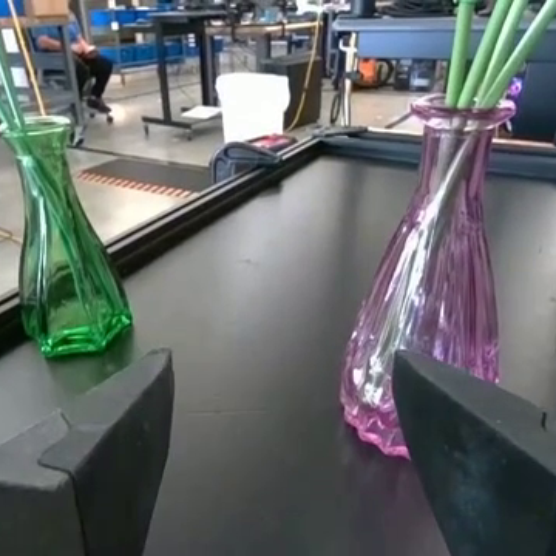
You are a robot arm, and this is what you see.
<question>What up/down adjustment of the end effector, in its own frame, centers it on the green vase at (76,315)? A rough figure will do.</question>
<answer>62 mm down</answer>
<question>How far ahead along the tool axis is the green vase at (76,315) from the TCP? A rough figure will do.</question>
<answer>170 mm</answer>
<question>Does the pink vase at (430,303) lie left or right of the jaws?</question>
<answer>right</answer>
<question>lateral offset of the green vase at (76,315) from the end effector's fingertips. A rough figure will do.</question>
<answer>106 mm left</answer>
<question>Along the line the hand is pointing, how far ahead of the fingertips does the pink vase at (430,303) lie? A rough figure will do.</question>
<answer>81 mm</answer>
